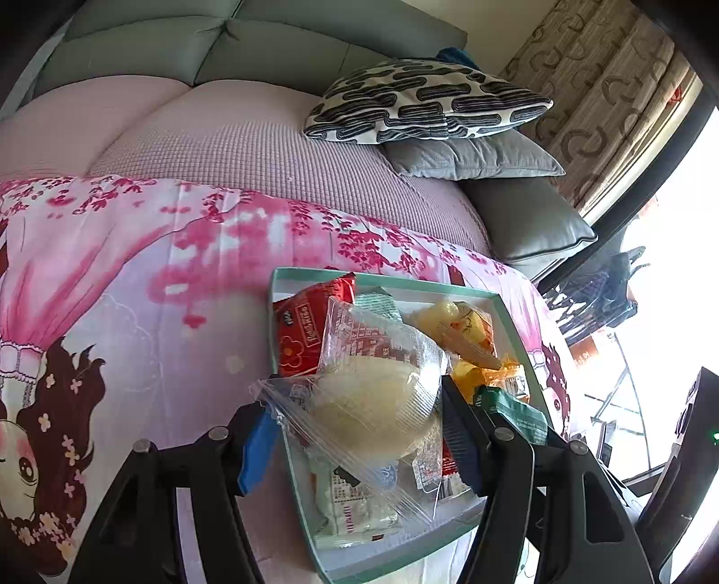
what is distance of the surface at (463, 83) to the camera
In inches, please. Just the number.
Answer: 12.5
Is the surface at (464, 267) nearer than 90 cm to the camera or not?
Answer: Yes
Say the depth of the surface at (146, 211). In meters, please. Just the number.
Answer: 0.199
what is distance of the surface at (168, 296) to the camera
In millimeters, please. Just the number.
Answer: 179
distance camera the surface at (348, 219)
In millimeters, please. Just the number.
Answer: 320
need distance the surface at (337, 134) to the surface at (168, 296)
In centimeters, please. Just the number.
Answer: 36.2
